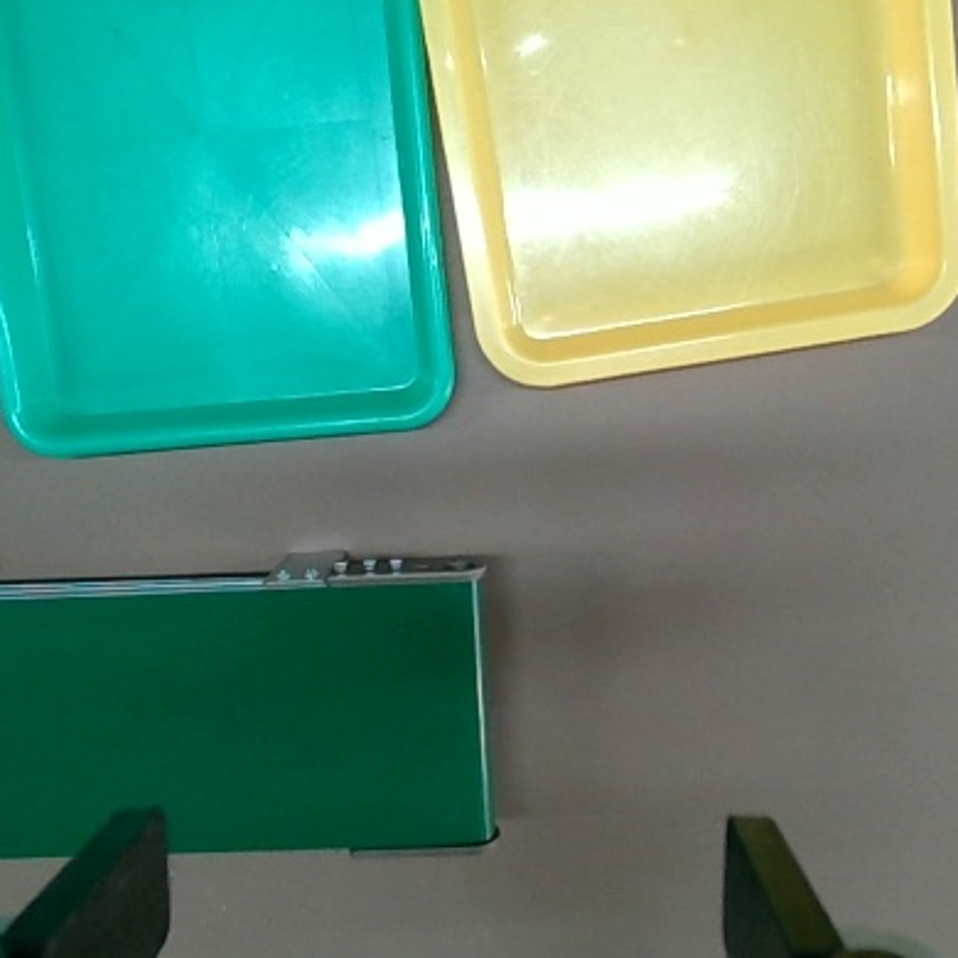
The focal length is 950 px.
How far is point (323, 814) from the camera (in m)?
0.52
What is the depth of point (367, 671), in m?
0.50
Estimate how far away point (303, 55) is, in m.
0.51
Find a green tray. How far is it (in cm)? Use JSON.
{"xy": [185, 82], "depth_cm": 51.6}
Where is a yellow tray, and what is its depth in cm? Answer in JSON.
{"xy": [698, 97], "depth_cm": 51.2}
